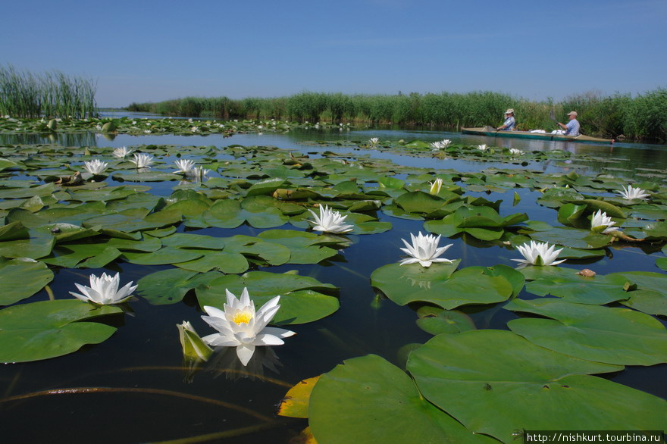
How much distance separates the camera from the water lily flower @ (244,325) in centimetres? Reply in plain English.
Around 53.4 centimetres.
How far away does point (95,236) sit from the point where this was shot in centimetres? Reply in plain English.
Point (95,236) sits about 71.9 centimetres away.
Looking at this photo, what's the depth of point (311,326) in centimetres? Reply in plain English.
Close to 57.8 centimetres.
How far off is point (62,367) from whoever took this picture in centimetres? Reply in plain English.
Close to 52.6 centimetres.
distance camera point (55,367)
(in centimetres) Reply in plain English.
52.5 centimetres from the camera.
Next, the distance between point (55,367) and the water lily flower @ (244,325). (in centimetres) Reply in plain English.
Straight line: 22.7 centimetres.
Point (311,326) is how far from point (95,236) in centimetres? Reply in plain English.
They're about 40.0 centimetres apart.
